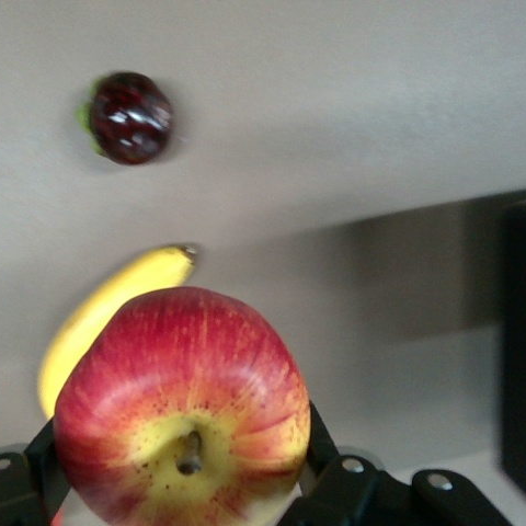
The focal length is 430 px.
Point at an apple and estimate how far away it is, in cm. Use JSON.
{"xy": [182, 411], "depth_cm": 11.4}
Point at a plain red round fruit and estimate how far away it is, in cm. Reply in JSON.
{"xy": [130, 115], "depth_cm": 27.0}
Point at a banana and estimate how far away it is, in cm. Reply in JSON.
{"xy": [162, 267], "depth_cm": 31.6}
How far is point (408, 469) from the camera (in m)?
0.424
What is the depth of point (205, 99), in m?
0.321
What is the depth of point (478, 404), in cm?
41.4
